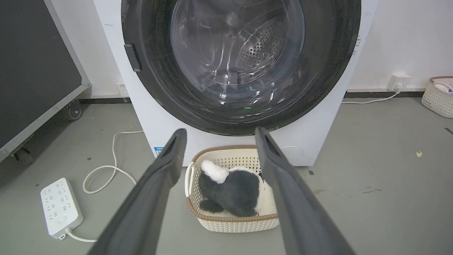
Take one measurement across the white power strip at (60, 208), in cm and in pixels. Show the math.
Physical size ≈ 11.0 cm
Endpoints: (44, 215), (77, 203)
Size in the image = sqrt((77 - 44)^2 + (215 - 203)^2) = 35 px
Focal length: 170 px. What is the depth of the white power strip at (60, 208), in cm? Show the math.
Distance = focal length * physical size / size in the image = 170 * 11.0 / 35 = 53.4 cm
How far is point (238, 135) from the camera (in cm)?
50.7
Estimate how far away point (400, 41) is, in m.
0.846
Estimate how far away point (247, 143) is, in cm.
58.6
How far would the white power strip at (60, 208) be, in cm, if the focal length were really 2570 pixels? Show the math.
Distance = focal length * physical size / size in the image = 2570 * 11.0 / 35 = 807.7 cm
